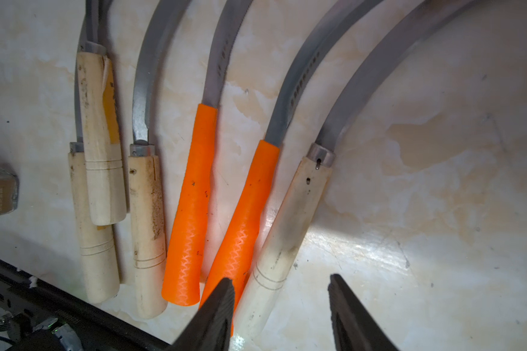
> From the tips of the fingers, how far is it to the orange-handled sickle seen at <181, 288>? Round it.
About 11 cm from the orange-handled sickle seen at <181, 288>.
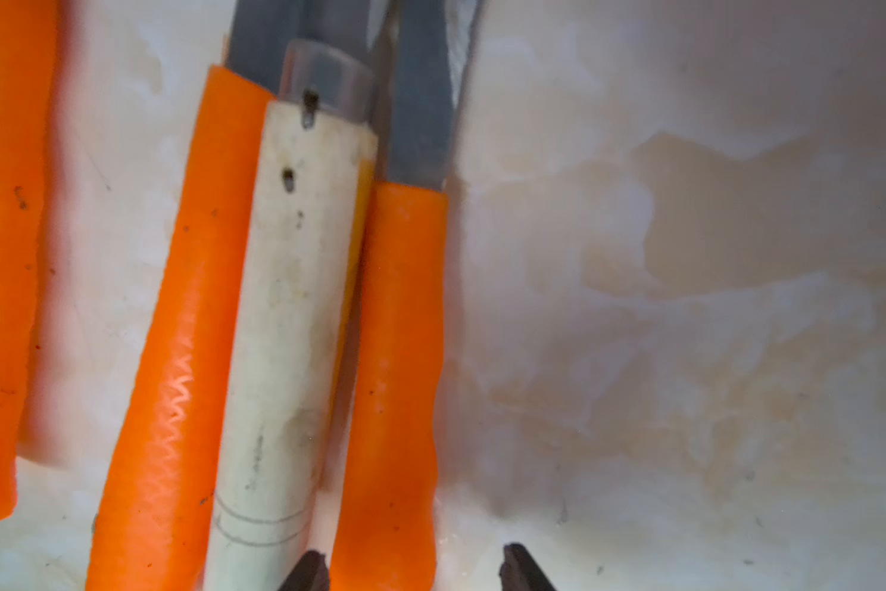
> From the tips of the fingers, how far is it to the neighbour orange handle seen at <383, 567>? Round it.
About 1 cm from the neighbour orange handle seen at <383, 567>.
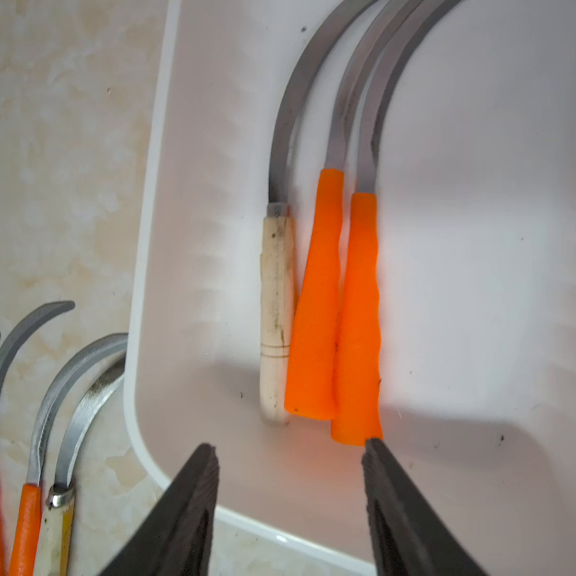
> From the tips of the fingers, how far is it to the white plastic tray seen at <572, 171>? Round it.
About 21 cm from the white plastic tray seen at <572, 171>.
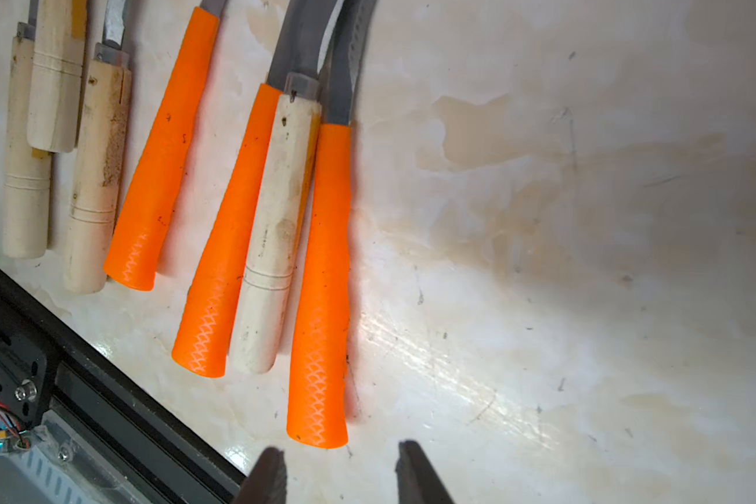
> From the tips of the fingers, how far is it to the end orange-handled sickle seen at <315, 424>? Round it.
About 10 cm from the end orange-handled sickle seen at <315, 424>.
